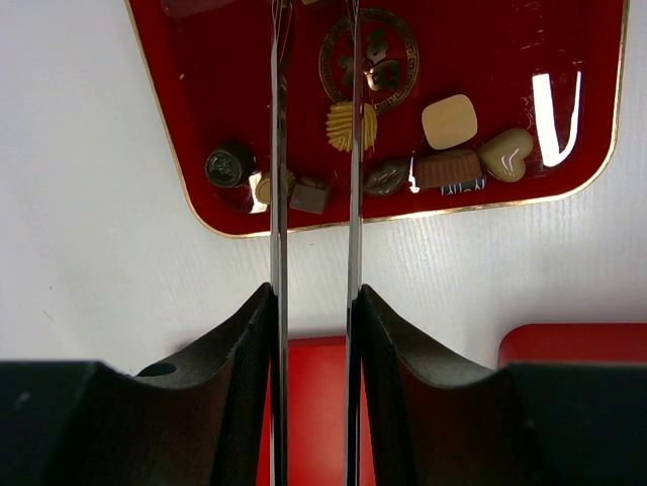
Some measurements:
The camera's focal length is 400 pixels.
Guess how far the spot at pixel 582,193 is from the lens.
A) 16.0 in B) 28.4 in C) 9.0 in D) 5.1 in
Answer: C
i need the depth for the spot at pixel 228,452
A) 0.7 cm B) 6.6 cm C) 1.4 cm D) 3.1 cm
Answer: B
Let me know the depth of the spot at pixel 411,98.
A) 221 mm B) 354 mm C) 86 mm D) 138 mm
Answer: A
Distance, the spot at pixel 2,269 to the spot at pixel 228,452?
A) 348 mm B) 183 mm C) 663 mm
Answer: A
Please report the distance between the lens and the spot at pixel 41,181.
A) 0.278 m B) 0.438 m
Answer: A
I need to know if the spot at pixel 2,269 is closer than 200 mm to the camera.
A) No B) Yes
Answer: A
